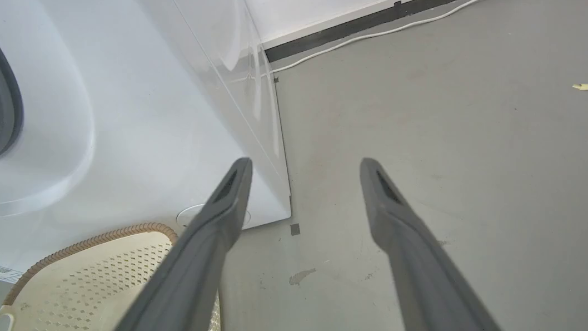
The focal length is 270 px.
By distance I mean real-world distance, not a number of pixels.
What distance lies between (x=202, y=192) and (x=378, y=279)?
0.944 ft

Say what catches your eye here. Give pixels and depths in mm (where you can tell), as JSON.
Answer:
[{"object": "white cable", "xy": [389, 31]}, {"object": "floor", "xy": [472, 148], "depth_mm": 487}, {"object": "large white front-loading washing machine", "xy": [127, 119], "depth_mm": 264}, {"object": "grey door seal", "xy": [8, 91], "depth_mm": 245}]

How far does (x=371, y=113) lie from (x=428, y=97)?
125mm

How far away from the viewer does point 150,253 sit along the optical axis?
0.446 meters

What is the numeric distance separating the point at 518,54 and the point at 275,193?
0.615 meters

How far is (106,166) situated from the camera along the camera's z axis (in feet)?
1.021

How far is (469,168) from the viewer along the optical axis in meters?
0.468

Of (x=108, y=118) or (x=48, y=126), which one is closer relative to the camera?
(x=108, y=118)

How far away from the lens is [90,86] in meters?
0.231

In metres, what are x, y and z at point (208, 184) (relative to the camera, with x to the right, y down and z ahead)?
(-0.114, 0.024, 0.364)

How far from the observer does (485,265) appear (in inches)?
15.12

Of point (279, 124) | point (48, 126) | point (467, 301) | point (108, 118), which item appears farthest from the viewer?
point (279, 124)

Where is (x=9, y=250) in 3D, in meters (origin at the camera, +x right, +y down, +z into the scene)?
(-0.468, 0.139, 0.439)

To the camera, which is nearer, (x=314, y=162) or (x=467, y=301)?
(x=467, y=301)

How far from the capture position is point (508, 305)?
35.1cm

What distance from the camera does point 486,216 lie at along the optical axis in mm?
419

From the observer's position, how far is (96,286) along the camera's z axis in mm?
476

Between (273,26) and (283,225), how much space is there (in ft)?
1.789
